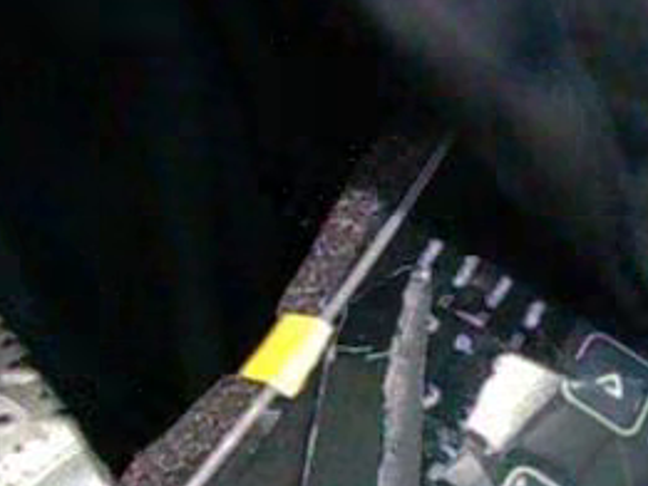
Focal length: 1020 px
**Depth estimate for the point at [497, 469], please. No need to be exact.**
around 16 centimeters

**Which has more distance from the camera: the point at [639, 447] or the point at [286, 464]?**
the point at [639, 447]

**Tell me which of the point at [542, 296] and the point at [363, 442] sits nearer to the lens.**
the point at [363, 442]

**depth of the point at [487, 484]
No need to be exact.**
around 16 centimeters

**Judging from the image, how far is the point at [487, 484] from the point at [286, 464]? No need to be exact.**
around 8 centimeters

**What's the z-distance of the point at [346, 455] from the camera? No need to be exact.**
around 8 centimeters

